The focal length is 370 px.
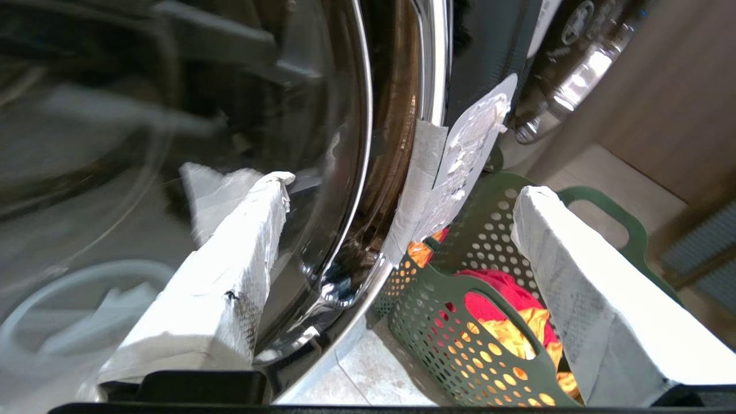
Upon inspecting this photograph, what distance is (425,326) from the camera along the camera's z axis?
543 mm

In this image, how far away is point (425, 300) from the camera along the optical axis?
522 millimetres

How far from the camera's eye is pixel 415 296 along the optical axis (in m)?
0.535
